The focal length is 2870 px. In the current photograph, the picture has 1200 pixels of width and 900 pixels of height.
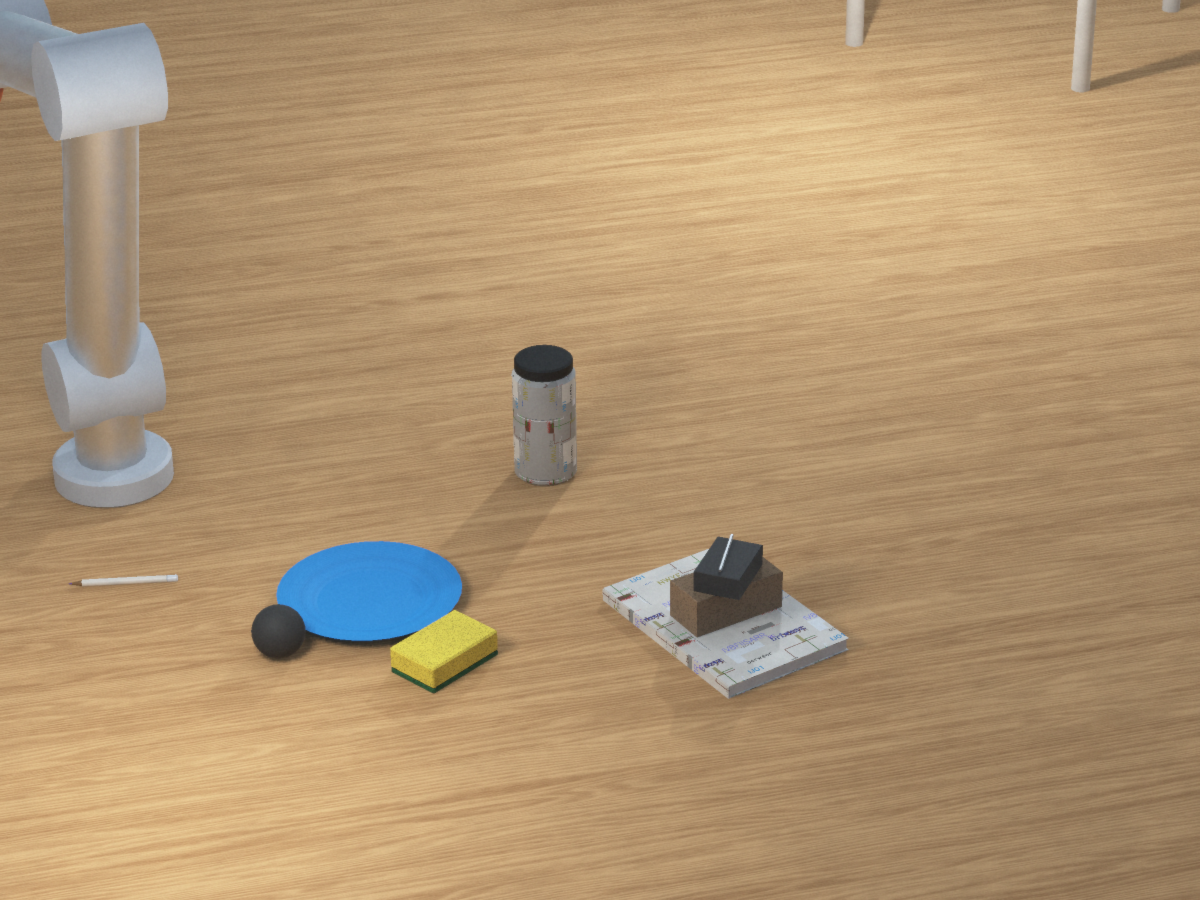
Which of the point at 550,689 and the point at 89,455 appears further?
the point at 89,455

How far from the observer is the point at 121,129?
299.3cm

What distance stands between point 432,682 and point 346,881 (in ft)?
1.034

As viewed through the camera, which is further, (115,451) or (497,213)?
(497,213)

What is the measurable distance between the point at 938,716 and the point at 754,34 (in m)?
1.884

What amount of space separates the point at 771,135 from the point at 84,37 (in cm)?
146.5

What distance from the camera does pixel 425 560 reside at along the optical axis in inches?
124.23

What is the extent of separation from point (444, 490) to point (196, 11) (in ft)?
5.302

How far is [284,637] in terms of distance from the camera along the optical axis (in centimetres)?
298.0

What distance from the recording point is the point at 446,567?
3.139 m

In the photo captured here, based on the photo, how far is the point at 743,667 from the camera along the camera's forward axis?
296.3 centimetres

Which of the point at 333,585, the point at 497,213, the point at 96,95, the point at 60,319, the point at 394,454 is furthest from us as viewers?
the point at 497,213

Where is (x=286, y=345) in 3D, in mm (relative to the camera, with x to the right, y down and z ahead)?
(-397, -132, 3633)

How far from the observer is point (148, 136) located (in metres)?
4.216

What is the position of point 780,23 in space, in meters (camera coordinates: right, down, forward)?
(0.289, -0.682, 4.586)

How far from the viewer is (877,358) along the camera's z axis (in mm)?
3586

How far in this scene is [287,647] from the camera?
2986mm
